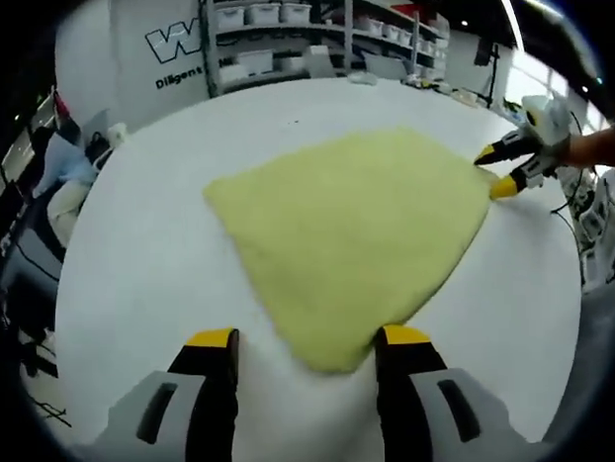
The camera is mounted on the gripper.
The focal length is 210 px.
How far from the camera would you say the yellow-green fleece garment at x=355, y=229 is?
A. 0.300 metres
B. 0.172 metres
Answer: B.
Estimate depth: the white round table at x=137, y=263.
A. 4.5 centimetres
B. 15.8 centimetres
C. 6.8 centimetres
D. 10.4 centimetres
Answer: B.
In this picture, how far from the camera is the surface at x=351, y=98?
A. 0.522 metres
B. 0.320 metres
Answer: A.
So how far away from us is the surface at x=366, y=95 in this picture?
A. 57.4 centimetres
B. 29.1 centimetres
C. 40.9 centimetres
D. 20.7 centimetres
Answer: A.
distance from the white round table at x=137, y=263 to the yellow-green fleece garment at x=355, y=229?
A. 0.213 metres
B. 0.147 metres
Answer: A.
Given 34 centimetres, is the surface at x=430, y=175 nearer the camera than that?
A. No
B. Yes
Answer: B.
